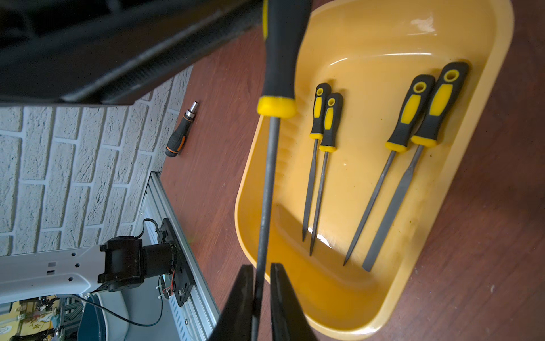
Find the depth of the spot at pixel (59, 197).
53.4 centimeters or so.
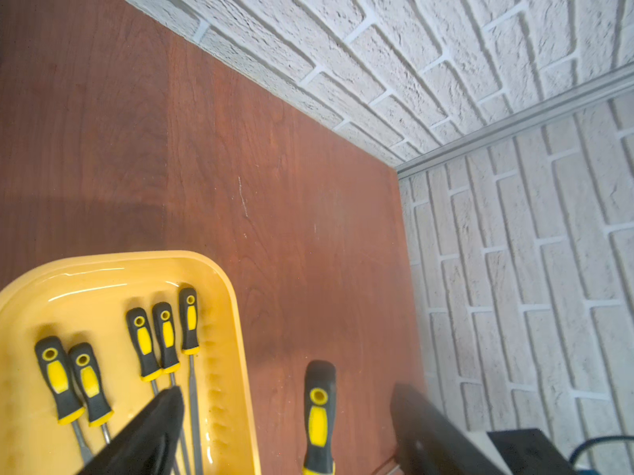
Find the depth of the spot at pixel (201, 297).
26.8 centimeters or so.
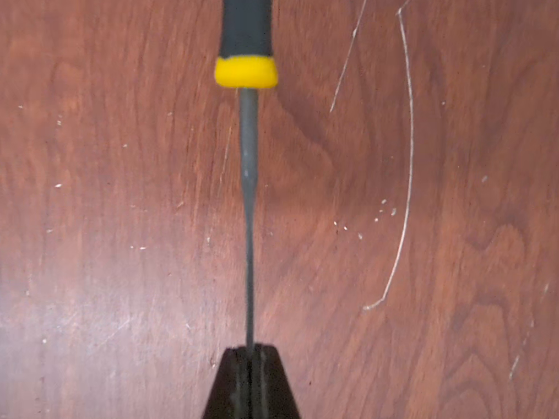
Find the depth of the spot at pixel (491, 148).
15.6 centimeters or so.
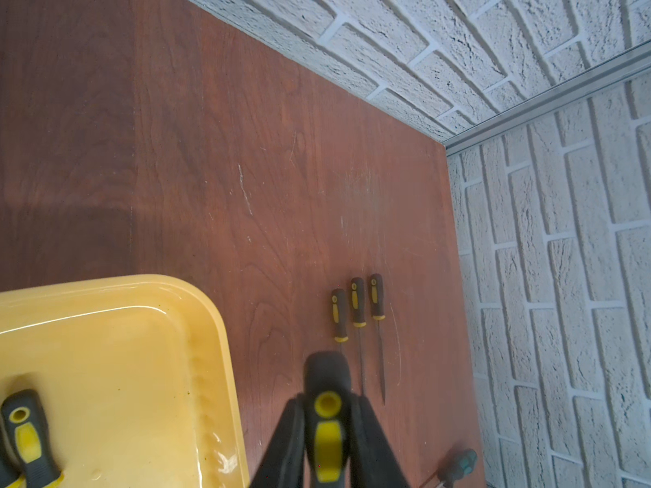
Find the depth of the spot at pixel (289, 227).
33.1 centimeters or so.
